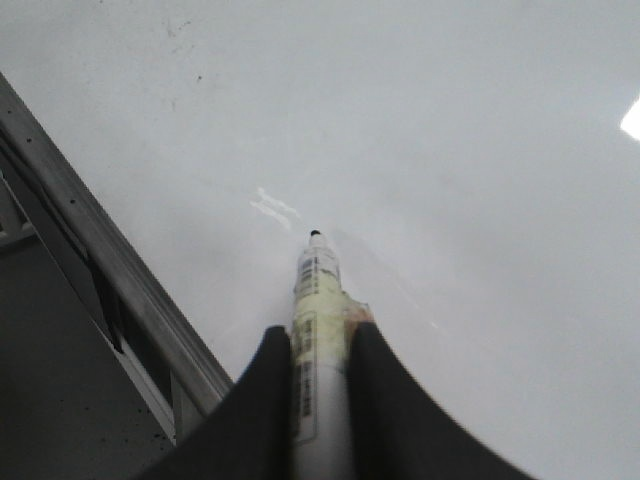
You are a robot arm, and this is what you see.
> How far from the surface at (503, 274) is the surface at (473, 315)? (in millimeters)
20 millimeters
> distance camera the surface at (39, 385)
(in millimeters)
1075 millimeters
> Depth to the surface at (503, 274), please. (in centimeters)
19.0 centimeters
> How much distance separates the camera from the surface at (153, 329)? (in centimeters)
23.9 centimeters
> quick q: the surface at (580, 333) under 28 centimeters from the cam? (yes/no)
yes
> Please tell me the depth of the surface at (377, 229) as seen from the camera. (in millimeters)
214 millimeters
